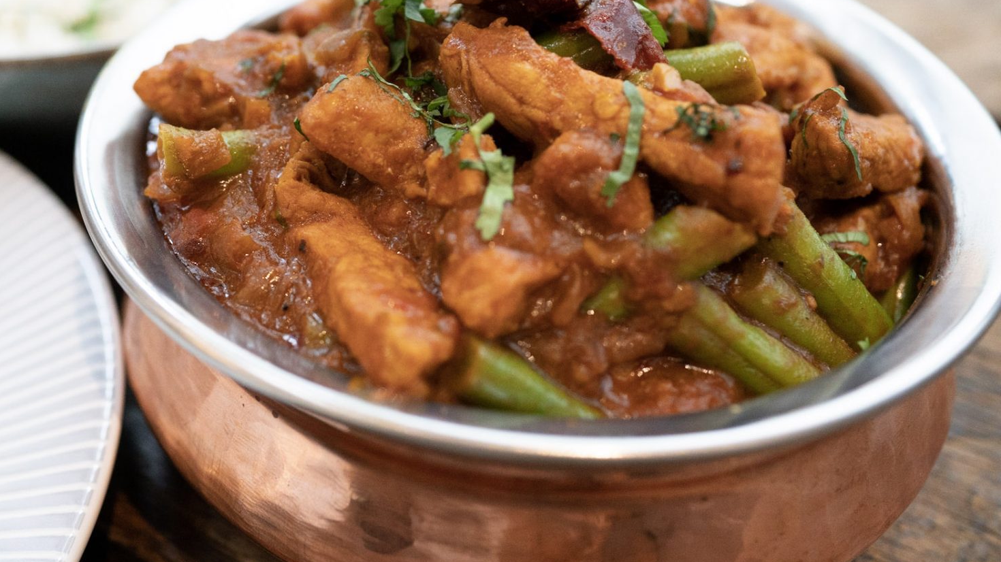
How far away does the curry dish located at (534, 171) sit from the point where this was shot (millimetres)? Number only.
194
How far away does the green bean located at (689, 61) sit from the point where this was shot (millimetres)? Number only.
214
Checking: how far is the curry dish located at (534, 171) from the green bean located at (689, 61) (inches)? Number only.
1.4
